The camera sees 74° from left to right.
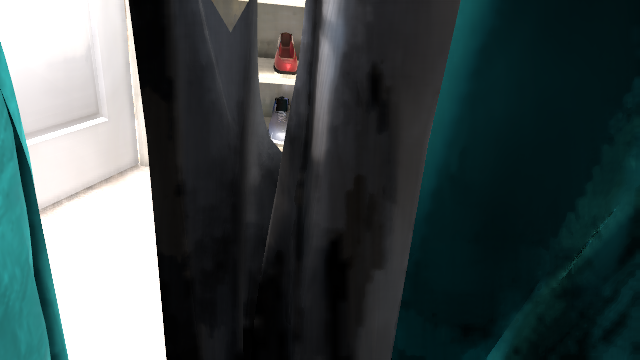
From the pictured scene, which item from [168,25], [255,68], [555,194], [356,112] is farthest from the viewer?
[255,68]

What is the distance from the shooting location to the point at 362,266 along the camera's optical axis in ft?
0.26

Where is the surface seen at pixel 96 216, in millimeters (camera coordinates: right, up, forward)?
(-717, -117, 1363)

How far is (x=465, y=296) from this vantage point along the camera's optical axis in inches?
6.84

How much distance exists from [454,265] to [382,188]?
0.12m

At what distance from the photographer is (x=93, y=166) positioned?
1.50 m

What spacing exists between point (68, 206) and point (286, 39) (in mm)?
922

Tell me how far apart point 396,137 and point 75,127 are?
5.183ft

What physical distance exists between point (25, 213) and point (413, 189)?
0.48 metres

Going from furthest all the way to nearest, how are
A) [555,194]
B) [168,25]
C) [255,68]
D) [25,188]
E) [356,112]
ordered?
1. [25,188]
2. [255,68]
3. [555,194]
4. [356,112]
5. [168,25]

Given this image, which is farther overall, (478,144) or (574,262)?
(478,144)

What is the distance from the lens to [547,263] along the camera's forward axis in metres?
0.13

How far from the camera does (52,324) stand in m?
0.50

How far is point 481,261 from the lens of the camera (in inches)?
6.38

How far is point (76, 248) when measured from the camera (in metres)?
1.21

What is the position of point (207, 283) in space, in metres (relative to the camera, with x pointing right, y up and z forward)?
(-0.051, -0.047, 0.194)

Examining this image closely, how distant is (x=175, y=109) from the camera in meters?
0.07

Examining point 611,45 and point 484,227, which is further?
point 484,227

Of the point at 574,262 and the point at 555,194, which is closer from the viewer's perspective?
the point at 574,262

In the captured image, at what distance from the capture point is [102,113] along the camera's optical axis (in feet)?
4.90

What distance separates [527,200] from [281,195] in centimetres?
23.6

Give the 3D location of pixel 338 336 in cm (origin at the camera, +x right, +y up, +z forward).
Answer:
(0.4, -3.7, 10.0)

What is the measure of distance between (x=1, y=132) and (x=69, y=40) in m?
1.11
